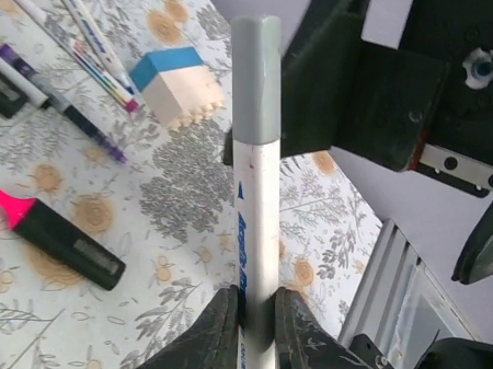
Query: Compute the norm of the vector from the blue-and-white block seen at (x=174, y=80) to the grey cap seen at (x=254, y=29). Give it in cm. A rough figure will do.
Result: 32 cm
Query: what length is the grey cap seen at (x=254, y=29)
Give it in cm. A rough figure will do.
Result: 3 cm
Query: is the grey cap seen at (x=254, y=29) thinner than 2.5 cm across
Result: yes
